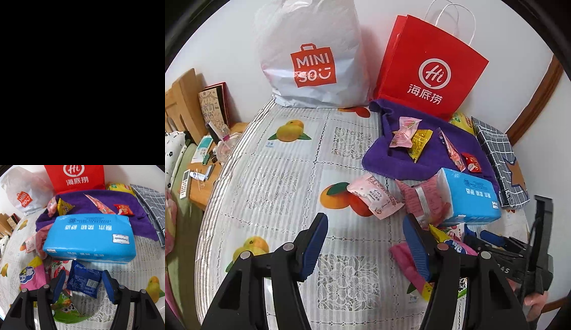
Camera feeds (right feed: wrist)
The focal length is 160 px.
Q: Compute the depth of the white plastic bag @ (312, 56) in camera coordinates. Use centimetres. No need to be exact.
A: 22cm
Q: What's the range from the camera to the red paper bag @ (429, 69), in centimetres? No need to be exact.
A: 28cm
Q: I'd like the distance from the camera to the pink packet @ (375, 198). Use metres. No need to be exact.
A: 0.22m
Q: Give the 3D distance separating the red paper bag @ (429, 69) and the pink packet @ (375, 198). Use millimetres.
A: 321mm
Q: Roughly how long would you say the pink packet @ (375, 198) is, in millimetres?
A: 77mm
